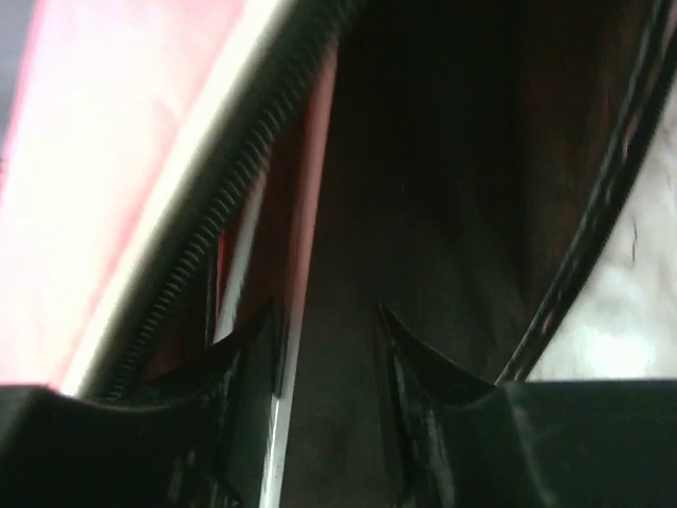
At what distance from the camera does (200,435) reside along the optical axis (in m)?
0.064

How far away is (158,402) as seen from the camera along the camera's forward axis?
66 millimetres

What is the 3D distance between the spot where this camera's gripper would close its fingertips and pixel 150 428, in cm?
10.2

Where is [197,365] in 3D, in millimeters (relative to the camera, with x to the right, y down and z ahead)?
(-31, 24, 89)

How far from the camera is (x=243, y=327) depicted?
4.58 inches

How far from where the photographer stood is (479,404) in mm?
41

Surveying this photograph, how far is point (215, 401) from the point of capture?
0.237 feet

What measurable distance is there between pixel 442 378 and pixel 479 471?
0.038 meters

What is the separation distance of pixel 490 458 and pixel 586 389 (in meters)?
0.011

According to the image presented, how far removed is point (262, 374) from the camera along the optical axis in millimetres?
112

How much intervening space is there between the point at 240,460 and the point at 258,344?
2.9 centimetres

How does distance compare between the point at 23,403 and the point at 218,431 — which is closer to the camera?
the point at 23,403

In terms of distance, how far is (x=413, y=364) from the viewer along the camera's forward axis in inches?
3.46

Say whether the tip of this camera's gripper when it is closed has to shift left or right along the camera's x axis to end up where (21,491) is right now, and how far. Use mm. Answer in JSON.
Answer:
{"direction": "left", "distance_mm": 20}

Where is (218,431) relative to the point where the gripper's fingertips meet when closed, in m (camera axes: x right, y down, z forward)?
(-0.016, 0.011, -0.076)

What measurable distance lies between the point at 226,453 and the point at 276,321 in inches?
2.33

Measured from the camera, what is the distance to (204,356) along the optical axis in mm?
95

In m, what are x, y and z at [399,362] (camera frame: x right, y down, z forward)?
(0.013, 0.023, 0.089)

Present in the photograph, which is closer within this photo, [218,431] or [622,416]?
[622,416]

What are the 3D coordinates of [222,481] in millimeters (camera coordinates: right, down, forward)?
(-22, 41, 75)

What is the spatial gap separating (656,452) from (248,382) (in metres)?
0.080

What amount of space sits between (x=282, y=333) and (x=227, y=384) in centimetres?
5.7

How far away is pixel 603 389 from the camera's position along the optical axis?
0.110 feet

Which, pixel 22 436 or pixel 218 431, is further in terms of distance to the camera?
pixel 218 431
